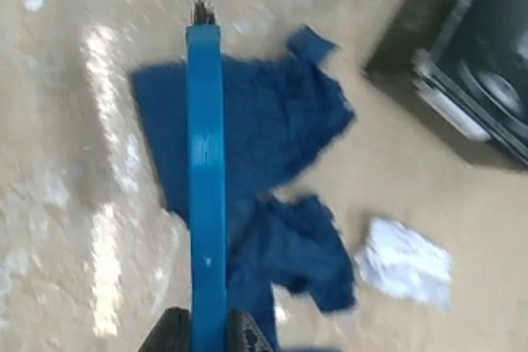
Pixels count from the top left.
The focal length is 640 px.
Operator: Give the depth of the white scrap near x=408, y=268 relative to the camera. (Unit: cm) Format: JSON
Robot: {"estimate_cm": 36.2}
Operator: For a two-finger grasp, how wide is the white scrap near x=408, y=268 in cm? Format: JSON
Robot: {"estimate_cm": 3.8}
